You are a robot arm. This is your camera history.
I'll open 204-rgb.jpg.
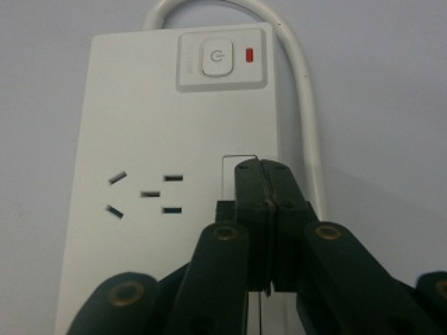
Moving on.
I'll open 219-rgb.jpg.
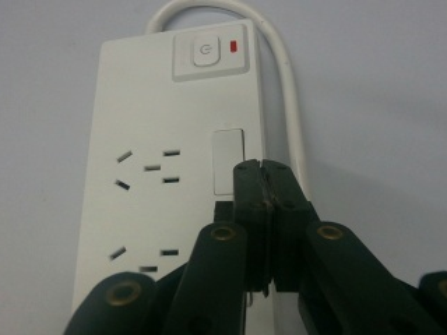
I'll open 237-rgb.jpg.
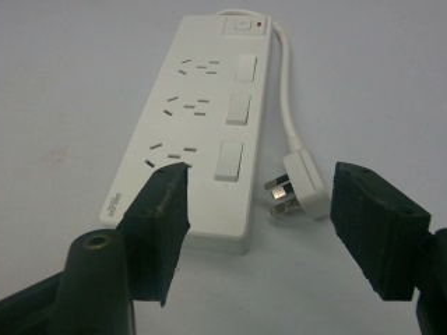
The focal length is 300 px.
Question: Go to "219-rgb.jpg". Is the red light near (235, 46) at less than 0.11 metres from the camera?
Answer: no

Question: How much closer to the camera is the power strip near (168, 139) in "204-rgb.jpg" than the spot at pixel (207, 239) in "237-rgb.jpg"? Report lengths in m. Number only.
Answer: 0.044

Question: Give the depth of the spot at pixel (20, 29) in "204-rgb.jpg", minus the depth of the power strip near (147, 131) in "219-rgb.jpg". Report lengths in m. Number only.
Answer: 0.036

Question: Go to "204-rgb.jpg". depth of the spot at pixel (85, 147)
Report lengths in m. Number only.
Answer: 0.130

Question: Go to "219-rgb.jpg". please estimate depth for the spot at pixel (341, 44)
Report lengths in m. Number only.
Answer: 0.164

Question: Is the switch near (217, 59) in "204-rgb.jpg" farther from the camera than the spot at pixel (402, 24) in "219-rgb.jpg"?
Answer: no

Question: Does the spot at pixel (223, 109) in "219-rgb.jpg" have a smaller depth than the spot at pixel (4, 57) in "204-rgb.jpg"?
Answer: yes

